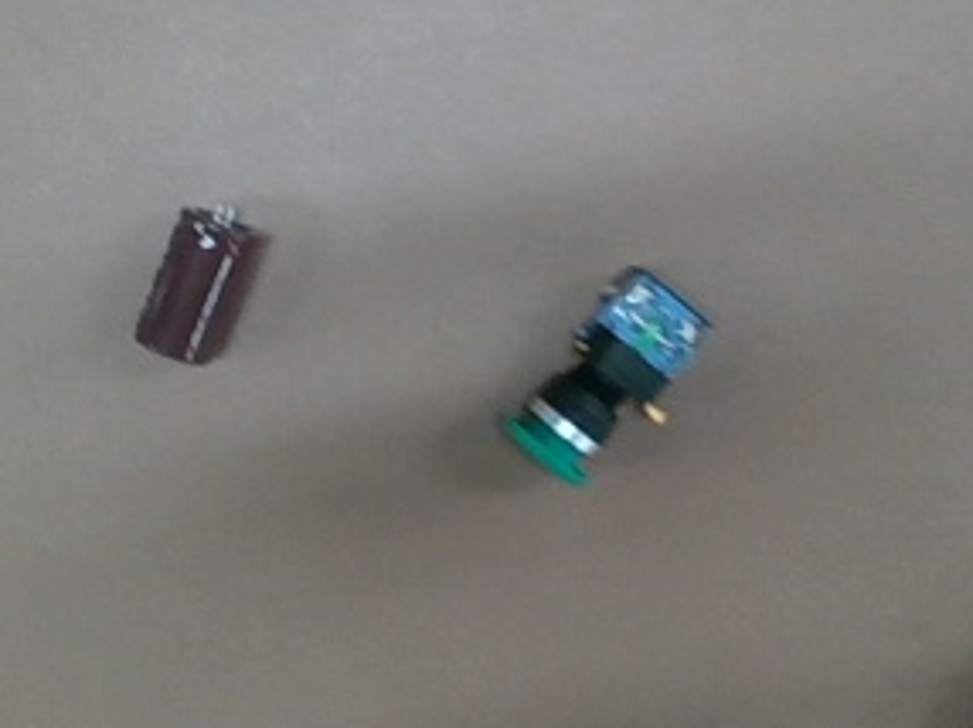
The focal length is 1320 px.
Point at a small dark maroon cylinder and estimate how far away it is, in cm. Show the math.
Pixel: (202, 287)
Edges: (171, 359), (232, 207)
Span in the image = √((232 − 171)² + (359 − 207)²) = 164 px
True span ≈ 5.8 cm
Distance = focal length × true span ÷ span in the image = 1320 × 5.8 ÷ 164 = 46.7 cm
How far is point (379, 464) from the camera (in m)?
0.50
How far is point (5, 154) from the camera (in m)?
0.48
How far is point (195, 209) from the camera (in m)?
0.47
